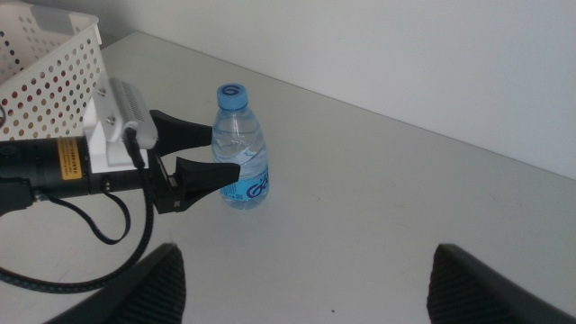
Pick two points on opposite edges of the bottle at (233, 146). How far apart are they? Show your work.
True span ≈ 6.2 cm
Endpoints: (212, 150), (265, 142)
Span in the image = √((265 - 212)² + (150 - 142)²) = 54 px
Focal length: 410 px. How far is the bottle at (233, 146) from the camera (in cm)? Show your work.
Depth = focal length × true span / span in the image = 410 × 6.2 / 54 = 47.1 cm
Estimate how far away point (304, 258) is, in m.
0.48
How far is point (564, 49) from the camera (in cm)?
48.0
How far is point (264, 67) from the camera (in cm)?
74.5
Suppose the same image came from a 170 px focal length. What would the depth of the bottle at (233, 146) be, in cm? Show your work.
Depth = focal length × true span / span in the image = 170 × 6.2 / 54 = 19.5 cm
